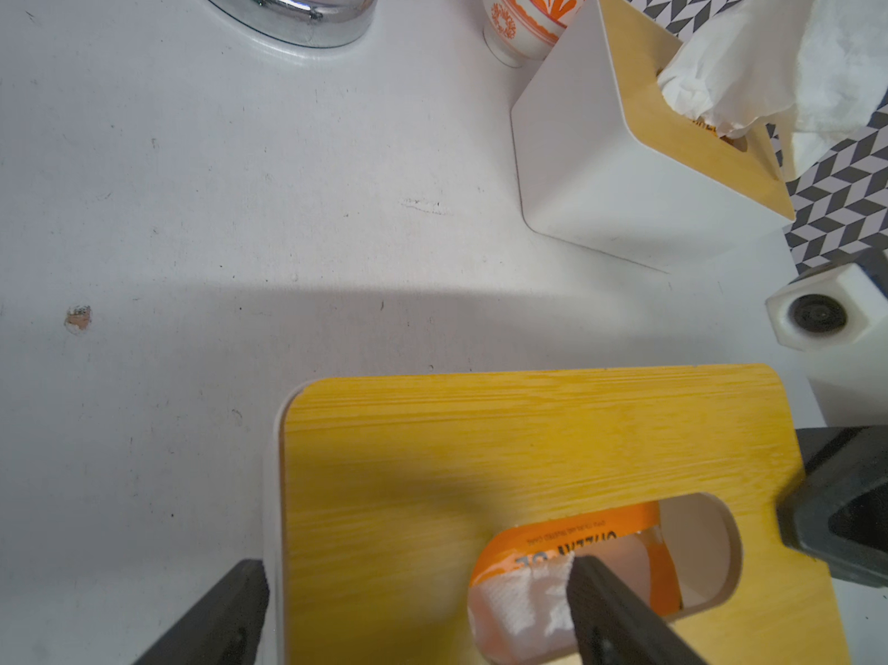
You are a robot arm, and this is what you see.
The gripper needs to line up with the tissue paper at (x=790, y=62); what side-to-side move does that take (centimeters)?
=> Right 23.1 cm.
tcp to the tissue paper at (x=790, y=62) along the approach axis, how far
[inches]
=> 8.4 in.
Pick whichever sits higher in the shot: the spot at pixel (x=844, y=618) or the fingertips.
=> The fingertips.
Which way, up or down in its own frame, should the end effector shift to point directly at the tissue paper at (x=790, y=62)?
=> Up.
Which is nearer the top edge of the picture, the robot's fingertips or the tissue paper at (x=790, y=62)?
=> The tissue paper at (x=790, y=62).
